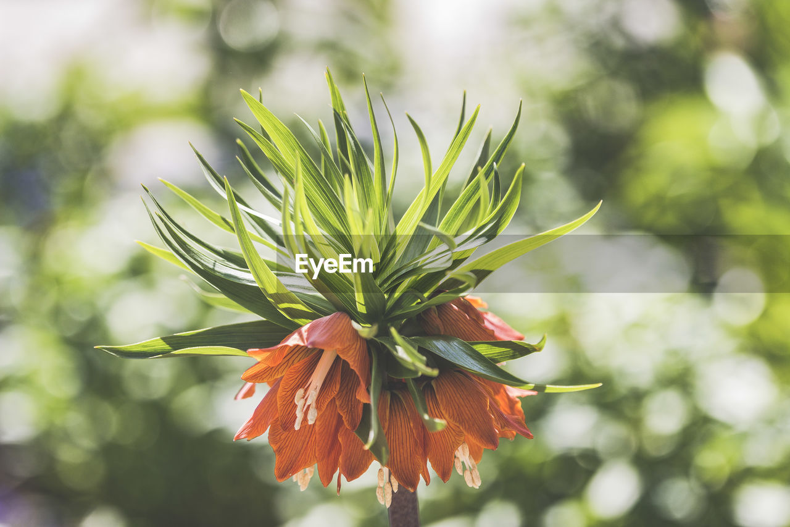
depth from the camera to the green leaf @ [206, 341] 27.9 centimetres
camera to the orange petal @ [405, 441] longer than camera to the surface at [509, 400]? No
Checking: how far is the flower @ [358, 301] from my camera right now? 26.2 centimetres
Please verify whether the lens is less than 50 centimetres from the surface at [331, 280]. Yes
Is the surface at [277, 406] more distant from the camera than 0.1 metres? Yes
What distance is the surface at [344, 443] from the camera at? 26.1 centimetres
